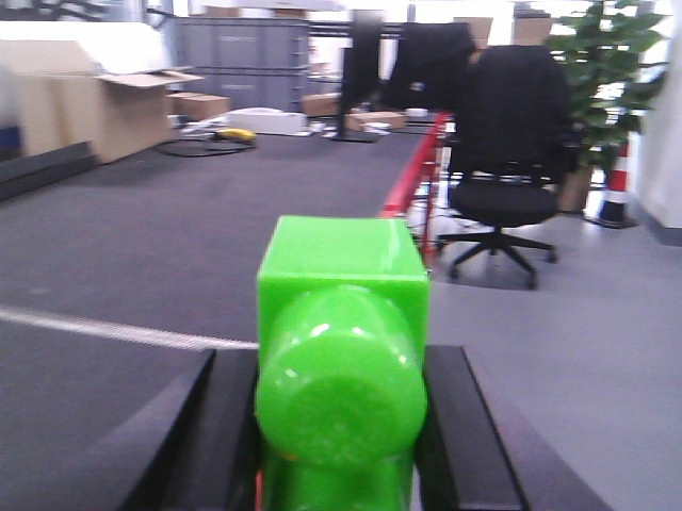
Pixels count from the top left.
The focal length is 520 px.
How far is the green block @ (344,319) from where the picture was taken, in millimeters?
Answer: 88mm
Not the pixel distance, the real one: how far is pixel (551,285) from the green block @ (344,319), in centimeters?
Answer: 327.8cm
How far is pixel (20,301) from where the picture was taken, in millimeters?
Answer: 816mm
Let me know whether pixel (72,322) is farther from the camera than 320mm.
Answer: yes
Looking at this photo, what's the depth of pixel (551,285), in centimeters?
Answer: 308.1cm
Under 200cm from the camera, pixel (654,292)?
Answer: no
